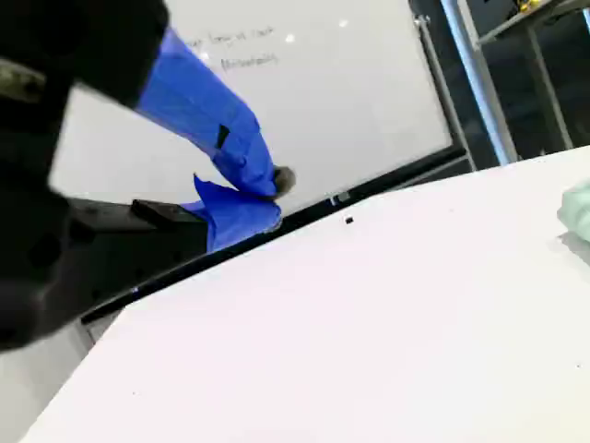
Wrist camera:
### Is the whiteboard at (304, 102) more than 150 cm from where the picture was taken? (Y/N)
N

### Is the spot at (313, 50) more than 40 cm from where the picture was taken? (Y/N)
Y

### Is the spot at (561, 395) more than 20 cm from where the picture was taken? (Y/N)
N

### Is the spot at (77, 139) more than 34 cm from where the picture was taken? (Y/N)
Y

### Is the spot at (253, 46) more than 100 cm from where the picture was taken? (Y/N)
N

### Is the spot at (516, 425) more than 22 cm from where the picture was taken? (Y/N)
N

